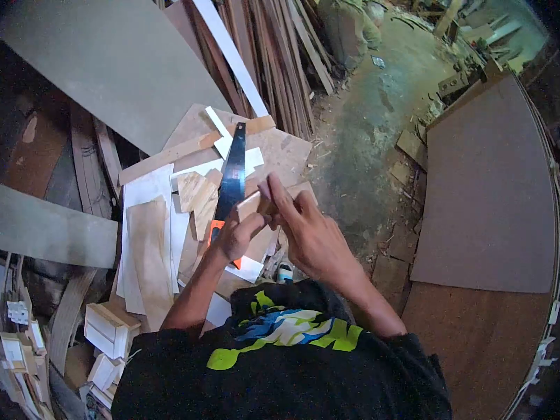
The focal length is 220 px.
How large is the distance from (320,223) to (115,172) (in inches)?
32.92

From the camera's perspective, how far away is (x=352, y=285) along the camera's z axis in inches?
10.75

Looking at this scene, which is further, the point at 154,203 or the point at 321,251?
the point at 154,203

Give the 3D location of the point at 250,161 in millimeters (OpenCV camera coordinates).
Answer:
(-104, -173, 746)

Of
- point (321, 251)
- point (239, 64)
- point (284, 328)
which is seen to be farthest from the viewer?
point (239, 64)

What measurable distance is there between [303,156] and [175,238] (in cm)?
53.8

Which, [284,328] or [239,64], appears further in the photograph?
[239,64]

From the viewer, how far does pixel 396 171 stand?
1.500 meters

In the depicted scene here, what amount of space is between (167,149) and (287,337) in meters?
0.756

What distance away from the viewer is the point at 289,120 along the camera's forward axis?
134.2 cm

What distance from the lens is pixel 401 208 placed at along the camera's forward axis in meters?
1.440

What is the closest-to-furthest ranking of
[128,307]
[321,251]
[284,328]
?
1. [321,251]
2. [284,328]
3. [128,307]

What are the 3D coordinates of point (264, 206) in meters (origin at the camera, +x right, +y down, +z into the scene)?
(-0.023, -0.006, 0.321)

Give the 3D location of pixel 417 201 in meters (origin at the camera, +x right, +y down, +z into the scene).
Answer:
(1.081, -0.067, 1.436)

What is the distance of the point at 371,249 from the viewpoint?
1.431 meters

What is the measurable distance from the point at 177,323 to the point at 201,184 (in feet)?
1.560

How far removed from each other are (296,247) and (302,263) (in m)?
0.023

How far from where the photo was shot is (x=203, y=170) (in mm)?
714

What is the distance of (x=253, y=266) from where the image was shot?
672 mm

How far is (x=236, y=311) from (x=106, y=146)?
2.545 ft

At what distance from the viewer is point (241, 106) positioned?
1170 mm

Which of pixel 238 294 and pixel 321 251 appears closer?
pixel 321 251

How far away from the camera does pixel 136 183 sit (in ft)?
2.251
